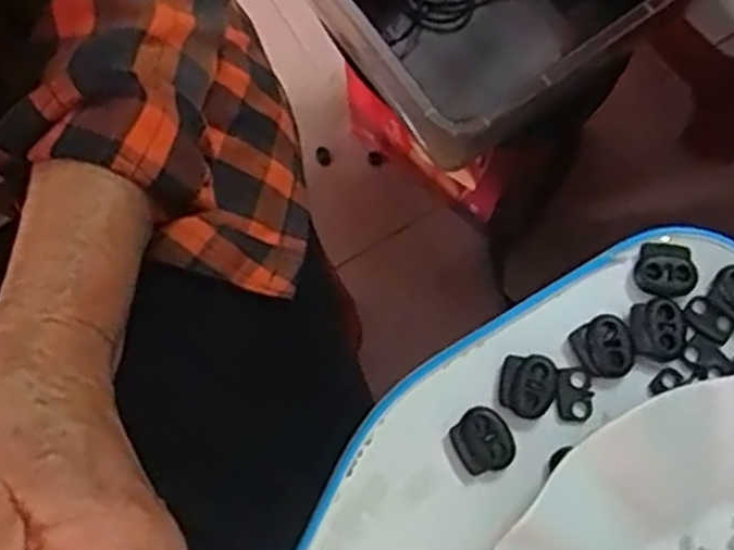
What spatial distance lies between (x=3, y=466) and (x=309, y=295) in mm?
269

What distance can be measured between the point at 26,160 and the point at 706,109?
2.728 feet

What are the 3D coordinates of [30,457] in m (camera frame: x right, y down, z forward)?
(-0.090, 0.049, 0.229)

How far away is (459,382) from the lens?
289 mm

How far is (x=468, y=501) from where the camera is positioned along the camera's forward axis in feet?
0.92

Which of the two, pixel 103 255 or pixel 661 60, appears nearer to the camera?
pixel 103 255

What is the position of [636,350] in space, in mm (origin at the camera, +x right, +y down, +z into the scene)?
(92, 26, 286)

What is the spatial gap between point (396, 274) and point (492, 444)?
2.467 ft

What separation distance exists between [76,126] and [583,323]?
0.19m

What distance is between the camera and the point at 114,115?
11.82 inches

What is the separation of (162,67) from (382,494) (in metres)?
0.18

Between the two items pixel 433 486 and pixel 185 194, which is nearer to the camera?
pixel 433 486

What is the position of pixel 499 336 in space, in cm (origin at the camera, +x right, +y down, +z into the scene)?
(4.6, 2.1, 29.3)

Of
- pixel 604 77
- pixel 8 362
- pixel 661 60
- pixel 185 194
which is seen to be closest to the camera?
pixel 8 362

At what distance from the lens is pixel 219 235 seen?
415 mm

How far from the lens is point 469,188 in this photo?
0.87 metres

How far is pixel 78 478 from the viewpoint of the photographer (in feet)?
0.74

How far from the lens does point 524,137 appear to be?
68.9cm

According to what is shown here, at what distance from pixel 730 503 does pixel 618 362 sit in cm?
5.7

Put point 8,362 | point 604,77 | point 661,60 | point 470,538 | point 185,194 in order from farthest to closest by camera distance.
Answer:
point 661,60 > point 604,77 > point 185,194 > point 470,538 > point 8,362

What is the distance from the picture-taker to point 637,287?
296 millimetres

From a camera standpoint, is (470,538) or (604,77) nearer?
(470,538)

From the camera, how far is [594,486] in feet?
0.87
